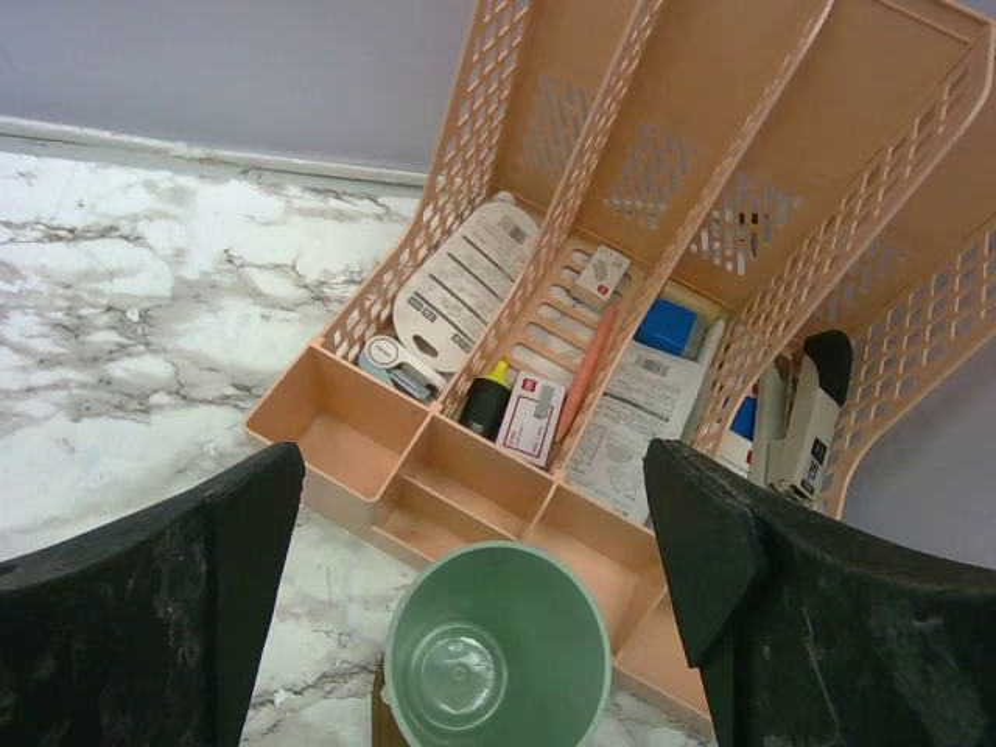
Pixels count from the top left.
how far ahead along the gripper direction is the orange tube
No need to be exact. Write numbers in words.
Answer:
Twenty-five centimetres
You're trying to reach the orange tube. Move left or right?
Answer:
Right
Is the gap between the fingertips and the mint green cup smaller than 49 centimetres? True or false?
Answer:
True
